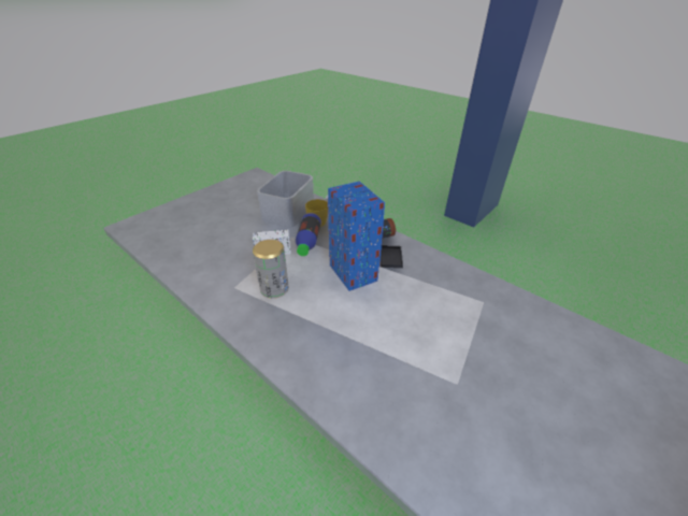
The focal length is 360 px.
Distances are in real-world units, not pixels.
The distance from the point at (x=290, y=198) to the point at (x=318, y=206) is 10.5 centimeters.
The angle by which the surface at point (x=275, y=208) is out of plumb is 0°.
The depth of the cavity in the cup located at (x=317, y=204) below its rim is 5.3 centimeters.
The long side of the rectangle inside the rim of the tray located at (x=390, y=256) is 7.5 centimeters.
